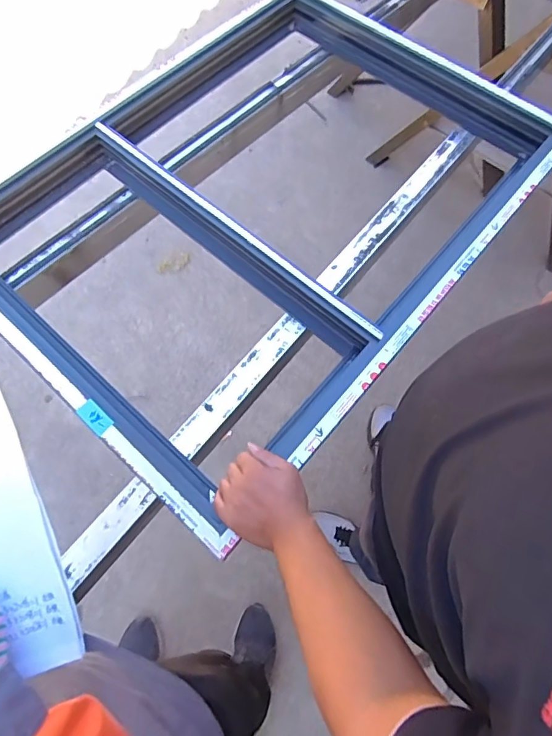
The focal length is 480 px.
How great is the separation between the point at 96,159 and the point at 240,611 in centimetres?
117.8

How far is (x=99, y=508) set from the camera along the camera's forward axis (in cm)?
141.0

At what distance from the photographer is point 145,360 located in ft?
5.110

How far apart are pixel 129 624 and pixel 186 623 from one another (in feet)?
0.480

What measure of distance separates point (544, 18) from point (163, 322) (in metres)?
1.381

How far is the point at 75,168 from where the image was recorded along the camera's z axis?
2.897 feet

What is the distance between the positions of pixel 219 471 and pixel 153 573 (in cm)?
32.1

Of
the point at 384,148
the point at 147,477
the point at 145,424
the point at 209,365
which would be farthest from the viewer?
the point at 384,148

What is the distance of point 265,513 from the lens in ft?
1.955

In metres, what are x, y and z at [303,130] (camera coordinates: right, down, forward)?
(0.113, -0.969, 1.898)

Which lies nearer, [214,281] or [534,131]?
[534,131]

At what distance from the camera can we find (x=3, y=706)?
0.307 meters

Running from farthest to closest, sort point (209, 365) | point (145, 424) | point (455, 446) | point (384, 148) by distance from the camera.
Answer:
point (384, 148), point (209, 365), point (145, 424), point (455, 446)

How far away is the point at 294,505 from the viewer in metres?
0.597

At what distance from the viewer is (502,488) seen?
0.799 feet

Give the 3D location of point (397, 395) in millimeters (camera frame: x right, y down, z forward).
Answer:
(383, 82, 1542)

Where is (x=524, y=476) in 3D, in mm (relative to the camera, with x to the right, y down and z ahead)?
(118, 51, 236)

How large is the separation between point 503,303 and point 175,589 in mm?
1383

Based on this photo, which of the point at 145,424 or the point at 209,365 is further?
the point at 209,365

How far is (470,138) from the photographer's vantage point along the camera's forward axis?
0.943 m

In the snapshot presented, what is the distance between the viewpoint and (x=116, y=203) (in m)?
0.877

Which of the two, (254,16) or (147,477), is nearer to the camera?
(147,477)

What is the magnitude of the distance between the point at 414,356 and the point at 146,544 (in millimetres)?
985
